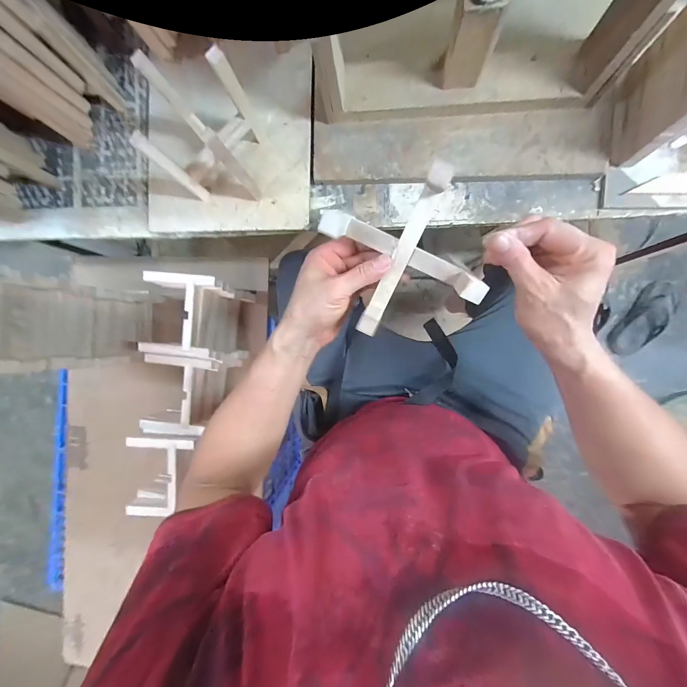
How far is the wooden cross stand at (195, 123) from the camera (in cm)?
45.2
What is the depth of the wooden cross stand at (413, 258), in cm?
29.5
